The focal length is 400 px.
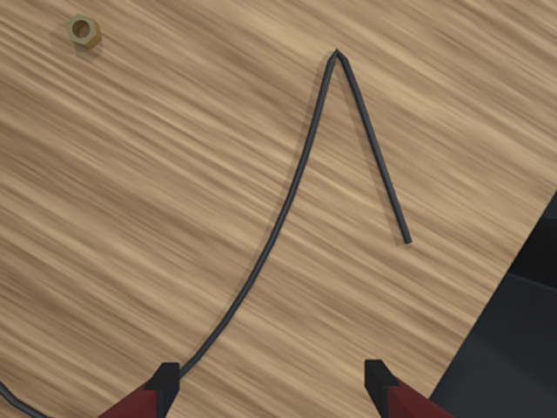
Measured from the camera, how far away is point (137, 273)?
24.9 centimetres

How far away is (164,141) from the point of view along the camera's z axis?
0.805 feet

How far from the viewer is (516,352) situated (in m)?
0.642

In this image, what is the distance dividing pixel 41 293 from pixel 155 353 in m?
0.080

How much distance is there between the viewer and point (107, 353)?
0.822ft

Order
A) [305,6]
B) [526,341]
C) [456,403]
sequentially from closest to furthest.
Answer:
1. [305,6]
2. [526,341]
3. [456,403]

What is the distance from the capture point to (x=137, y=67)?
244 mm

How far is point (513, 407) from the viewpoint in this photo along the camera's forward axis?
0.591 m

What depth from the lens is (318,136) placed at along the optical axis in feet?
0.805

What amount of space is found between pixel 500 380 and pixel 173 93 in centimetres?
67.0

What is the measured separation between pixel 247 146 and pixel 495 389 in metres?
0.628

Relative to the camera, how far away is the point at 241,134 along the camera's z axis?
0.245 metres

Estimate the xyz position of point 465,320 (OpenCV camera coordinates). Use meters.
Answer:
(0.116, 0.070, 0.250)

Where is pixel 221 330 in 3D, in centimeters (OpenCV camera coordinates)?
(-3.5, 7.4, 24.6)

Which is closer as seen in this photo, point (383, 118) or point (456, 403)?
point (383, 118)

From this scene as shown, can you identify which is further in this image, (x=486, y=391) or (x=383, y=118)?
(x=486, y=391)

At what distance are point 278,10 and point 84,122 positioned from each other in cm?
13.5
